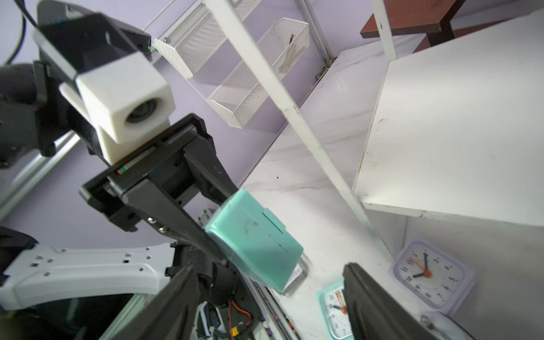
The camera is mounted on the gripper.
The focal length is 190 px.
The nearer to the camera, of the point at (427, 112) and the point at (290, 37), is the point at (427, 112).
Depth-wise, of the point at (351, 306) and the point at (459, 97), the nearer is the point at (351, 306).
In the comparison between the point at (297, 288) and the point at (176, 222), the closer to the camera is the point at (176, 222).
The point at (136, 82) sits 88 millimetres from the camera.
